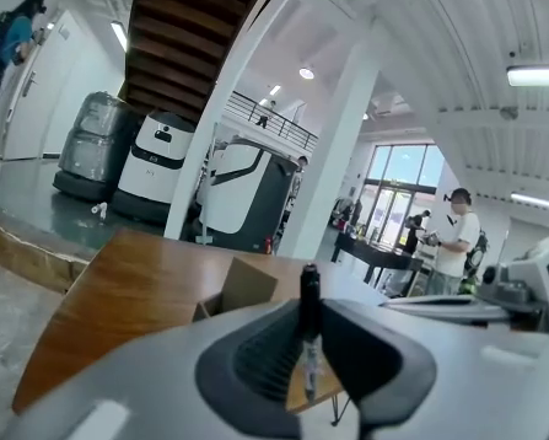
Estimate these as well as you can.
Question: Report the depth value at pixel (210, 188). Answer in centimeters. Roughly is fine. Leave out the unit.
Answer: 155

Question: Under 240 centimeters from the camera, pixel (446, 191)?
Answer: No

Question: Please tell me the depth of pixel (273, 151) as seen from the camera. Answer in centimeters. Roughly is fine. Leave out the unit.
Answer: 154

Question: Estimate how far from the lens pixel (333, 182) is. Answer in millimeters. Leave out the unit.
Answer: 1294

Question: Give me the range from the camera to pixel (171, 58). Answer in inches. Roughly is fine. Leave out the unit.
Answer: 64

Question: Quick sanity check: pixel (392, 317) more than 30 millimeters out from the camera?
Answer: Yes

